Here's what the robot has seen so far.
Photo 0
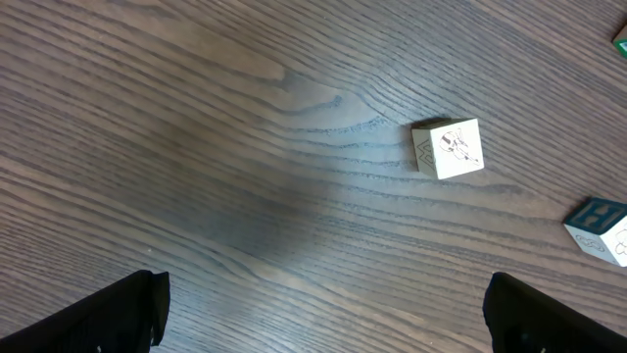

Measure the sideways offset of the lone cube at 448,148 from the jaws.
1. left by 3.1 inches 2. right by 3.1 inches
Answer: 2
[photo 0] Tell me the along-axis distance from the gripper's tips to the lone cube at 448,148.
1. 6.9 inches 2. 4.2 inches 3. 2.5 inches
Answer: 2
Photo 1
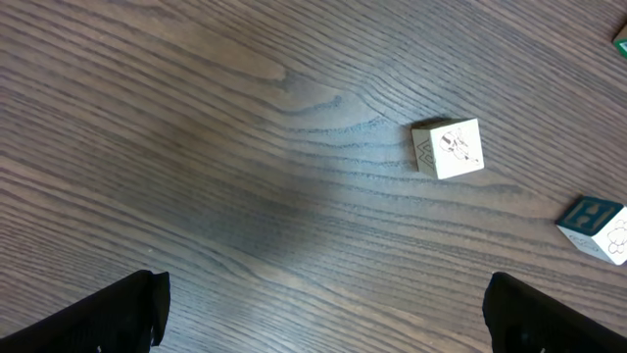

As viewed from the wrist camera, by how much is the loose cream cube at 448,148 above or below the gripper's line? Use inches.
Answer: Up by 0.2 inches.
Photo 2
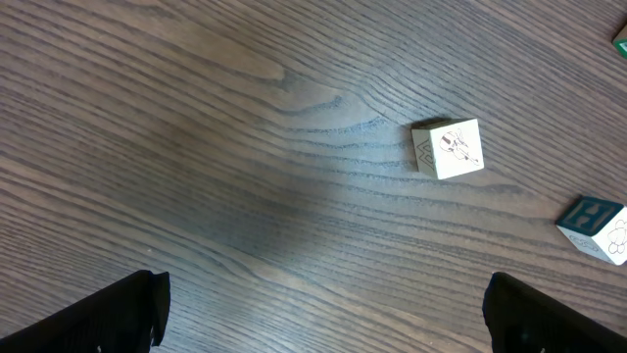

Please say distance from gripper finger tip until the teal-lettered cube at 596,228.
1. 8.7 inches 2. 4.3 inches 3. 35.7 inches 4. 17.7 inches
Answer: 1
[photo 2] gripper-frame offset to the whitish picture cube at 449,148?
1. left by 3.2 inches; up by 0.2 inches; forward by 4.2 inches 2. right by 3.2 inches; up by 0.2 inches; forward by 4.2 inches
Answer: 2
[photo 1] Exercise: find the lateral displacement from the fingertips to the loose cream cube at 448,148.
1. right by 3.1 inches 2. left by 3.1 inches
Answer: 1
